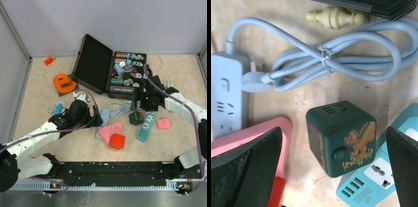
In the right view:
**Question:** What's the along-axis gap between the gripper tips and the dark green socket cube seen at (341, 138)? I need it in m. Number only.
**Answer:** 0.005

**Question:** How far does the teal power strip seen at (380, 172) sit to either side of the jaws? I need it in m. Number only. Use signs: + is left.
**Answer:** -0.052

**Question:** Would the tool's pointing direction hit within 0.05 m of the dark green socket cube seen at (341, 138)? Yes or no?
**Answer:** yes

